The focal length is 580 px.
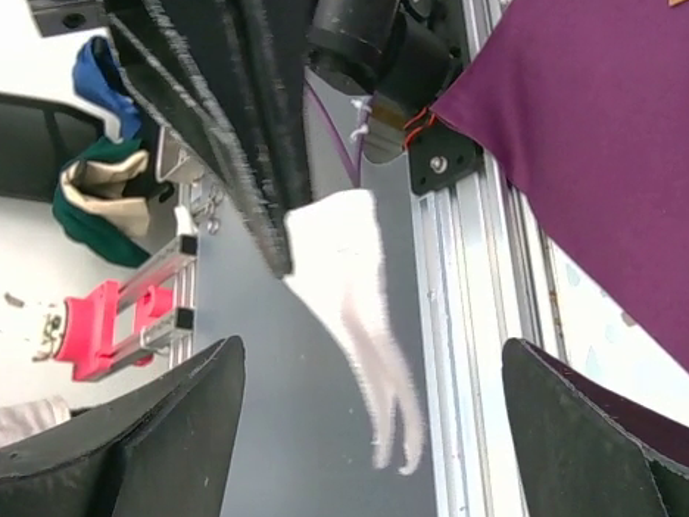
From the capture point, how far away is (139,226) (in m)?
2.013

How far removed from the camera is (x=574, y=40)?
0.393 m

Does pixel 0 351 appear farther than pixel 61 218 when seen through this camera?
No

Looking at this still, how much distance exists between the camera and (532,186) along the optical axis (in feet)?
1.315

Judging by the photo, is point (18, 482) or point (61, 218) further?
point (61, 218)

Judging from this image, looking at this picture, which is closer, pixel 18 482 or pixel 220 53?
pixel 18 482

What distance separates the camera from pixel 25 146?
2.249 meters

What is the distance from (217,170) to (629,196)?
0.882 ft

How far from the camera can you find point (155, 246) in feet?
6.602

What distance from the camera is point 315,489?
516 millimetres

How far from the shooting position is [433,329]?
0.443 meters

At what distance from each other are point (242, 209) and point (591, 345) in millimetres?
264

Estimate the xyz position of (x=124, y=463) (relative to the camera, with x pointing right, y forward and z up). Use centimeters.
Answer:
(-3.0, 7.9, -2.8)

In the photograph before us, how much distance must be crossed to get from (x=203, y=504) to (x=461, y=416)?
1.044ft

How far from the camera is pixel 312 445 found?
1.752ft

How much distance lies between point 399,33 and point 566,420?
1.245 feet

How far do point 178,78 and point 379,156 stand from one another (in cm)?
40.7

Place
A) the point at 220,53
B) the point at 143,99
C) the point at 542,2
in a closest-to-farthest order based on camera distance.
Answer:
the point at 220,53 → the point at 143,99 → the point at 542,2

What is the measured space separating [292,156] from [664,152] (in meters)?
0.272

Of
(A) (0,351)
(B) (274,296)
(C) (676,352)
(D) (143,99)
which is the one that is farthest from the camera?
(A) (0,351)

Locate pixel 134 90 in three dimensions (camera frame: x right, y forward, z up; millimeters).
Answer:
(-59, 169, 48)

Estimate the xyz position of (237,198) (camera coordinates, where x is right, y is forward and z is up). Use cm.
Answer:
(-2.8, 15.3, 1.6)

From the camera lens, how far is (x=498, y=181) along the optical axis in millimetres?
424
